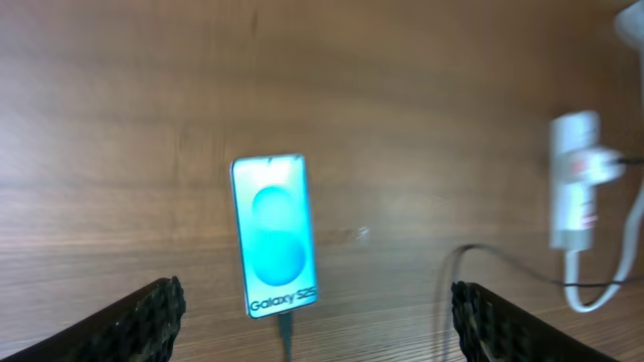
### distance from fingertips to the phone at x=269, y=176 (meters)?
Approximately 0.213 meters.

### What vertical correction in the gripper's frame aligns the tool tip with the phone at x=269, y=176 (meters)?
0.055 meters down.

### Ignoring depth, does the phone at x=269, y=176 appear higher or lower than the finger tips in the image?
Higher.

